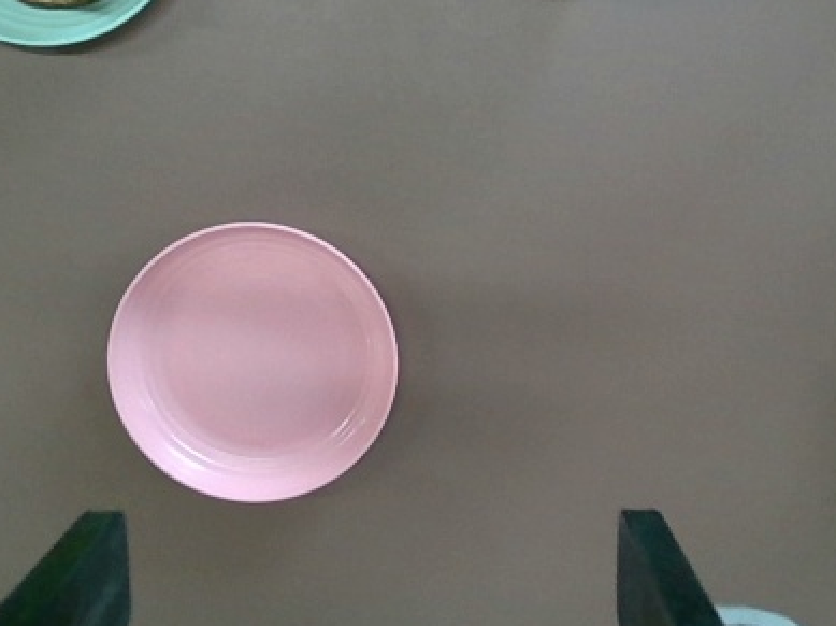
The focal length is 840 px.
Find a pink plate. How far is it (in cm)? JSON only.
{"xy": [252, 353], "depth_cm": 59.6}
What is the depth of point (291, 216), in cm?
58.6
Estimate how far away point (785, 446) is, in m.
0.617
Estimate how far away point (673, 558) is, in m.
0.129
